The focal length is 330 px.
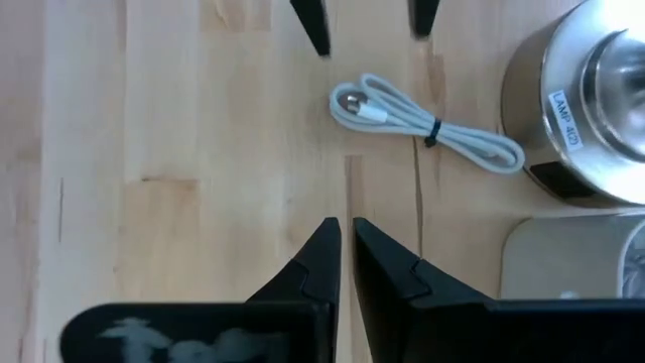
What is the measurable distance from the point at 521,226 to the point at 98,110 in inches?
10.38

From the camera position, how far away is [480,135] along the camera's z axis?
0.636ft

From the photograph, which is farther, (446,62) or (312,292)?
(446,62)

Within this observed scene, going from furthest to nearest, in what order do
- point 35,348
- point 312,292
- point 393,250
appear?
1. point 35,348
2. point 393,250
3. point 312,292

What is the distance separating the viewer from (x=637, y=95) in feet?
0.544

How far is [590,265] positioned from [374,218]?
10.4cm

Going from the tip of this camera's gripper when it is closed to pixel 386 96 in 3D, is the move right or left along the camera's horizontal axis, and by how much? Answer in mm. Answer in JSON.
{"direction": "right", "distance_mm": 28}

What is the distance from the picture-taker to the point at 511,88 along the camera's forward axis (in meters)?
0.202

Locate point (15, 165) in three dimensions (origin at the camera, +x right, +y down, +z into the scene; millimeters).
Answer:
(-177, -8, 188)

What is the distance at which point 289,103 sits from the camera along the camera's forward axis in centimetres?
20.1

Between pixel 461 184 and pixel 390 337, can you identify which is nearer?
pixel 390 337

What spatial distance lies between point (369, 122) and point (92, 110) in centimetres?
16.4

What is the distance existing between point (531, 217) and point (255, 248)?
17.4 cm

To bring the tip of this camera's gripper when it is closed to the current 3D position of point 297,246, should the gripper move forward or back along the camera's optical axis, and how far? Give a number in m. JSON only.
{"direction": "forward", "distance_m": 0.087}

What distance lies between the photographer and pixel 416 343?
0.061 metres

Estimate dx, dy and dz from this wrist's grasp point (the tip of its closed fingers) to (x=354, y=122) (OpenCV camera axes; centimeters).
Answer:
(0.9, -5.2, 8.6)

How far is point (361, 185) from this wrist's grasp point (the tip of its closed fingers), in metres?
0.094

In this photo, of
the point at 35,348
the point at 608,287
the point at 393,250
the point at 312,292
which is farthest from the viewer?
the point at 35,348

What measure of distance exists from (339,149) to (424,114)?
56 mm

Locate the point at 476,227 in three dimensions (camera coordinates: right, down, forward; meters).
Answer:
(0.097, 0.030, 0.204)

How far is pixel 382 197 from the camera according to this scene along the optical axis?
0.201 metres

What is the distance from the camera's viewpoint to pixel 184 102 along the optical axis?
0.644 feet

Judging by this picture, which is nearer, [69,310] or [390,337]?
[390,337]

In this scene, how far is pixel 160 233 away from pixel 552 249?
20.9 centimetres

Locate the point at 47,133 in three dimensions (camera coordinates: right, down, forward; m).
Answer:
(-0.160, -0.027, 0.190)

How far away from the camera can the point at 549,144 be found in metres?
0.181

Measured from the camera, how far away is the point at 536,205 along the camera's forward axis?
0.208 metres
